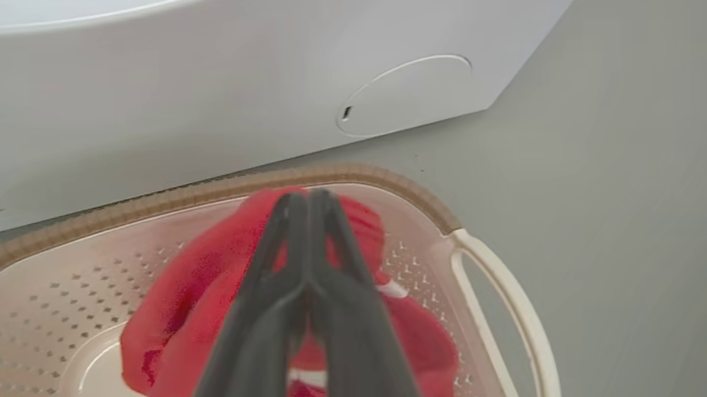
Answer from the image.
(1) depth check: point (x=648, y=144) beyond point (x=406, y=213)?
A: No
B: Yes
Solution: B
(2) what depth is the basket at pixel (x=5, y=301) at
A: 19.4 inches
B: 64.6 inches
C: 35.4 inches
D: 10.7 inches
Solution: D
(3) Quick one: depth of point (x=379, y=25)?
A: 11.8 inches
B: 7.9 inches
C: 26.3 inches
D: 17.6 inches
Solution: A
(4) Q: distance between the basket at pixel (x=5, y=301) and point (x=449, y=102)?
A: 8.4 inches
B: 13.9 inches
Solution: B
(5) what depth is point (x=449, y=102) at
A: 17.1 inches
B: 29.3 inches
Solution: A
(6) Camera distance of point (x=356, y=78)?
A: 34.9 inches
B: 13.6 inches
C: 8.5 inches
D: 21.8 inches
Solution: B
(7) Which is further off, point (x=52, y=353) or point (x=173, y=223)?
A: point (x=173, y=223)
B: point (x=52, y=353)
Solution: B
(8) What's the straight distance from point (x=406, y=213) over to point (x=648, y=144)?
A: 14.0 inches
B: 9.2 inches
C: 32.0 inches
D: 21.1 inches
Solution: A
